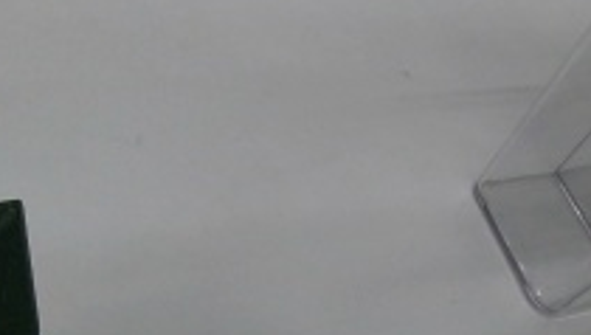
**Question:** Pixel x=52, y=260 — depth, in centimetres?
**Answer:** approximately 18.6 cm

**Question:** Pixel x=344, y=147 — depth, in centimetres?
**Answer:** approximately 24.1 cm

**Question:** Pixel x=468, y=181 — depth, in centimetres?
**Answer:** approximately 24.3 cm

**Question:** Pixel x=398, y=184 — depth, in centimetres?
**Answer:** approximately 23.5 cm

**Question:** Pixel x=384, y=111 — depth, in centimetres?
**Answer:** approximately 25.8 cm

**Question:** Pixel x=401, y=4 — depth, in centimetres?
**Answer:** approximately 30.5 cm

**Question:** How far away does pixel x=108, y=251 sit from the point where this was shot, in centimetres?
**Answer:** approximately 19.1 cm

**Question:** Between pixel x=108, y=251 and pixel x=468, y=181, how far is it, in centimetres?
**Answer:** approximately 14.0 cm

